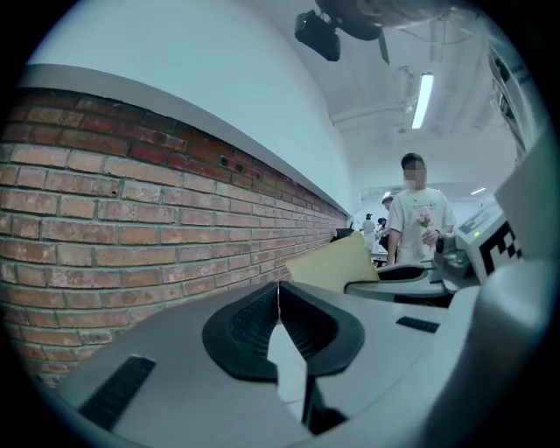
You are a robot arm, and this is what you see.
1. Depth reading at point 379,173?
270cm
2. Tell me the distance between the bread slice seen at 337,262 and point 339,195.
165cm
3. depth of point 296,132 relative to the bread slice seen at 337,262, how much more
52cm
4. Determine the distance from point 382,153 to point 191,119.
388cm
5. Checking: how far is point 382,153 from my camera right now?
257cm
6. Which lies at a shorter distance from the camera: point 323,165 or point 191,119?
point 191,119
